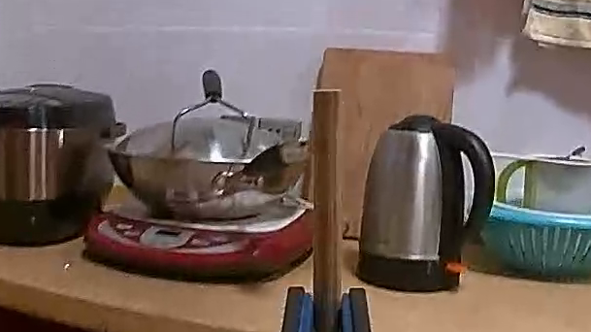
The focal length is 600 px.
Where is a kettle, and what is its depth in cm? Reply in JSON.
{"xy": [415, 231], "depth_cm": 79.0}
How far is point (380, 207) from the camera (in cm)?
81.6
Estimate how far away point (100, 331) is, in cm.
65.6
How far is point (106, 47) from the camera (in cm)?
126.9
